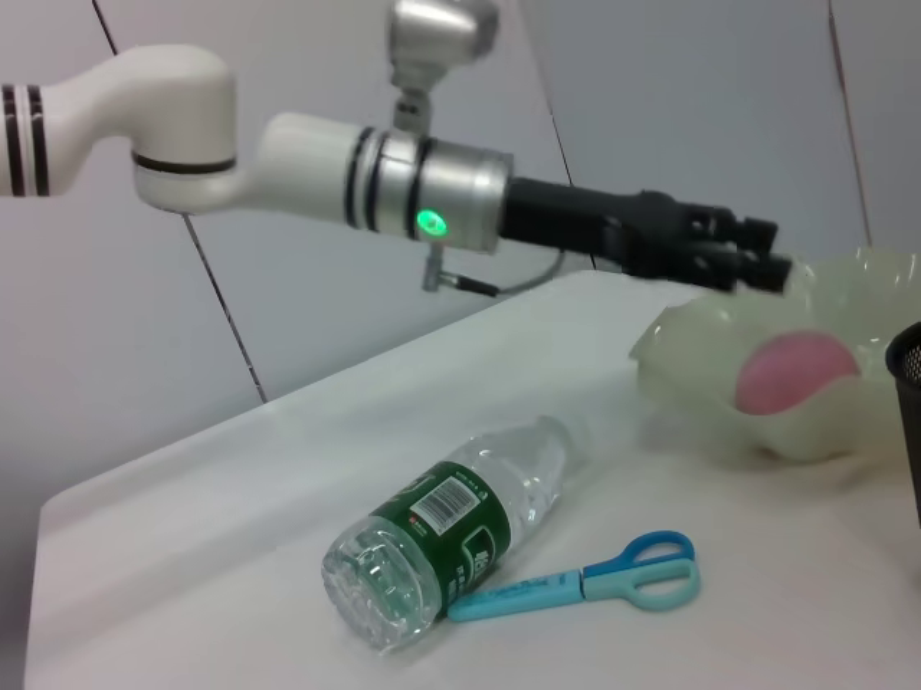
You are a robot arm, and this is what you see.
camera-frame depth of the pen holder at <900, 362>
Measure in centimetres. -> 33.1
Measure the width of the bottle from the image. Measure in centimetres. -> 5.7
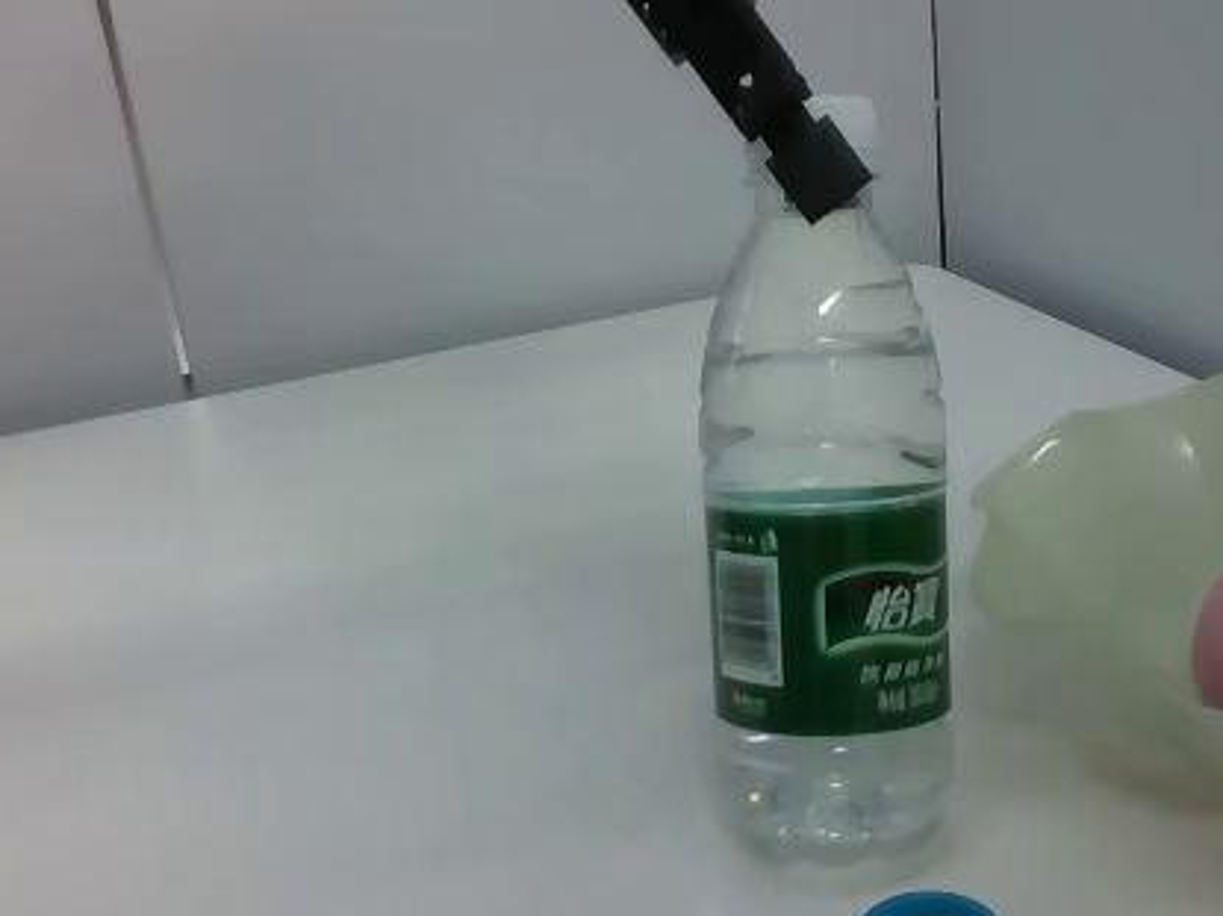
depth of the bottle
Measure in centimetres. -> 42.0
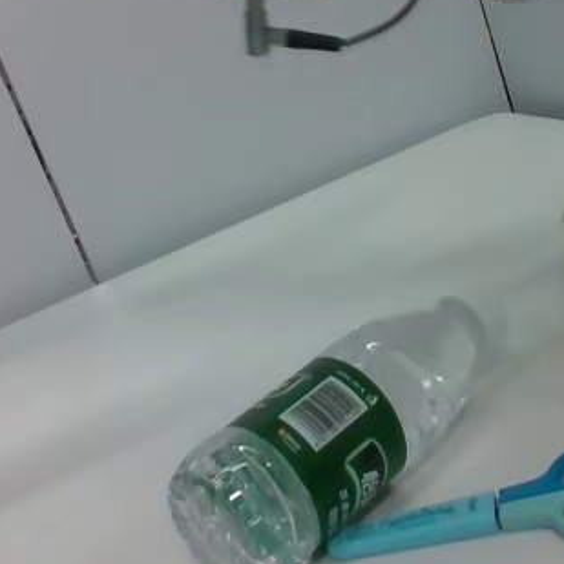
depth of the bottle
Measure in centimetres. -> 41.3
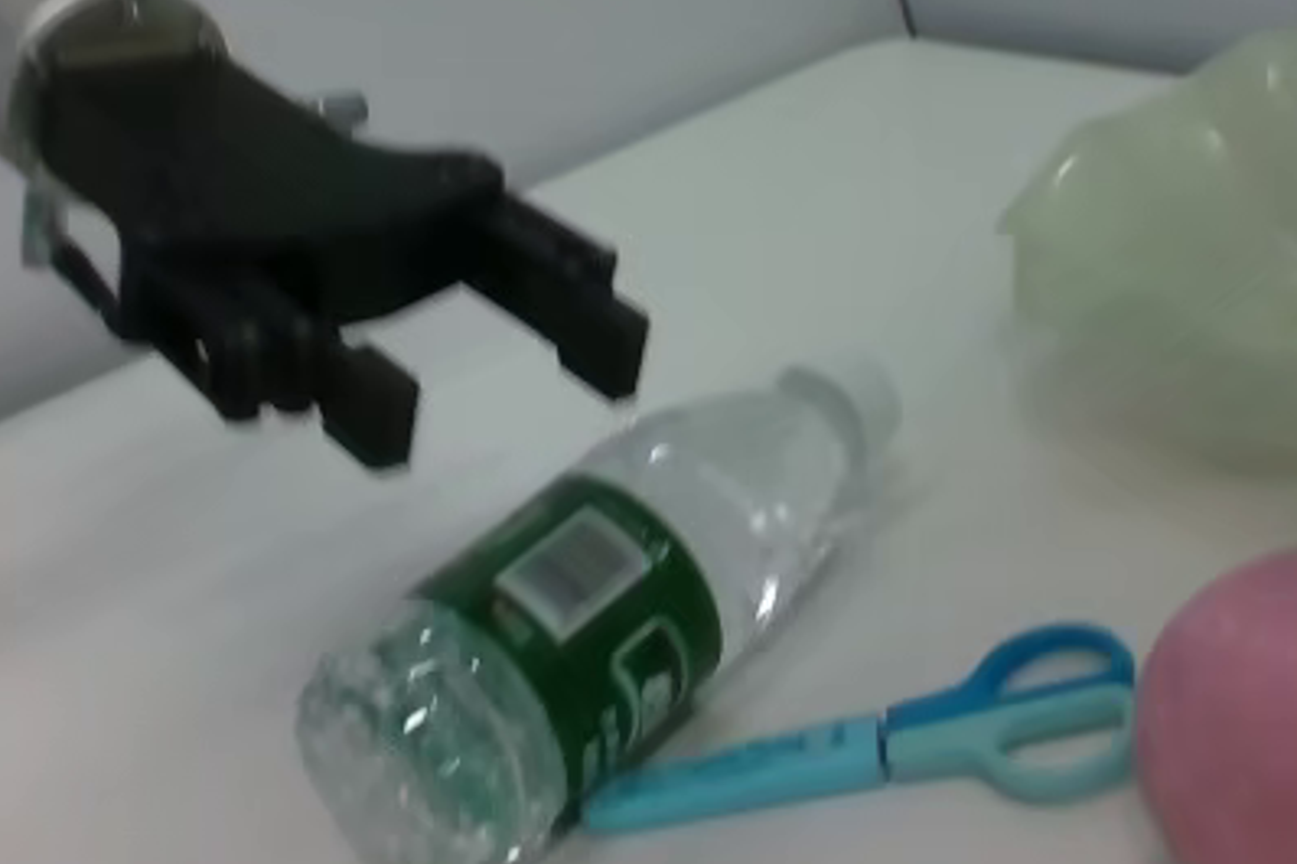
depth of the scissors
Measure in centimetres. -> 41.9
